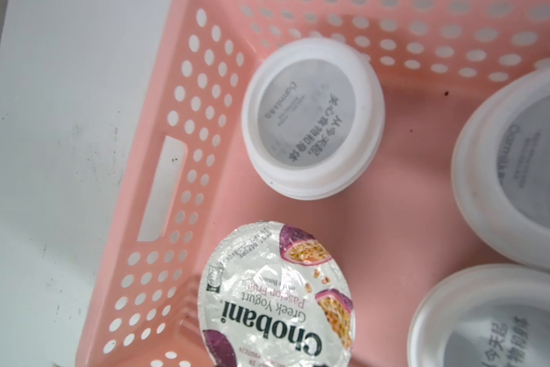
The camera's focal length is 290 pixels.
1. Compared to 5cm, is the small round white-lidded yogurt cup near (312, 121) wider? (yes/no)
Yes.
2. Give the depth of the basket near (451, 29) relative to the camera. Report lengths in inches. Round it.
6
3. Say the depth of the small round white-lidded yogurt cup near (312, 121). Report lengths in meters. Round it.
0.14
